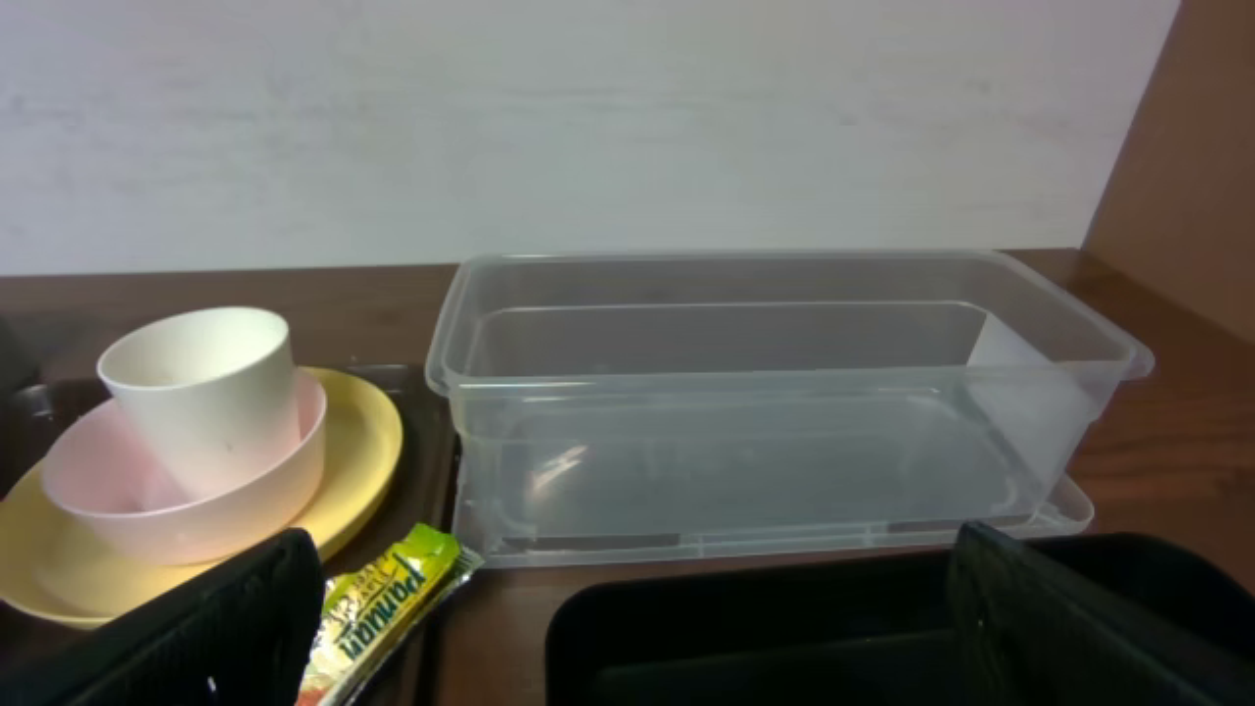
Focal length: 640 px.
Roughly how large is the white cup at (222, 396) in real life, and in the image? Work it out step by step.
True size ≈ 8.8 cm
Opposite edges: (172, 317), (267, 466)
Apparent size = √((267 − 172)² + (466 − 317)²) = 177 px
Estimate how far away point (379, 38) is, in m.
0.51
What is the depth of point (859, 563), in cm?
24.6
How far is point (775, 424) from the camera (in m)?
0.28
